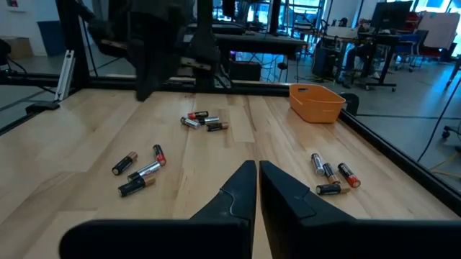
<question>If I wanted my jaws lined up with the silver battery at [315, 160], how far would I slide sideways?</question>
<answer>0.132 m right</answer>
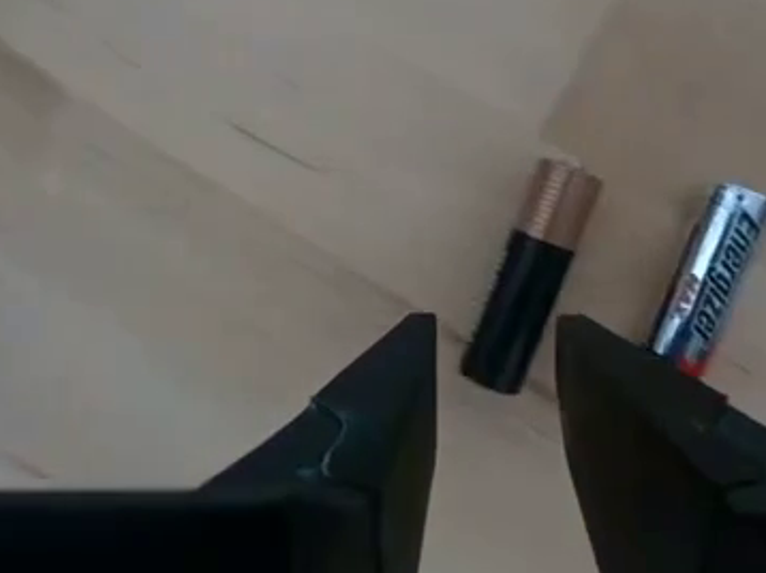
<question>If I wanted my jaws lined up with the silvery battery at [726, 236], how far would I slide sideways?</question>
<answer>0.046 m right</answer>
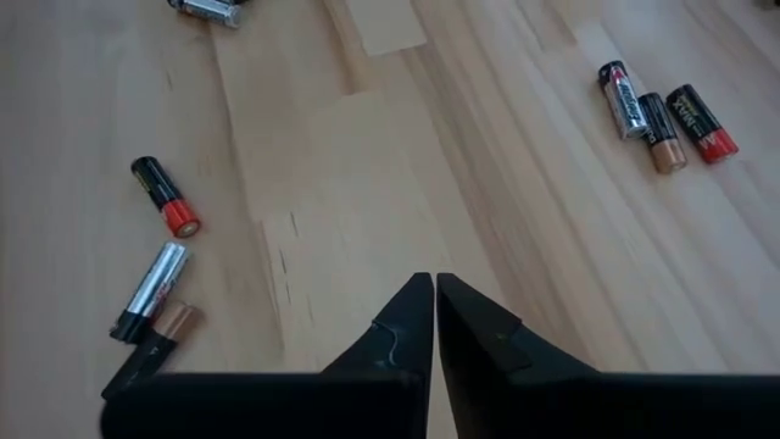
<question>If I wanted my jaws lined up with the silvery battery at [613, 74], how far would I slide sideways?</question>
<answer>0.123 m right</answer>
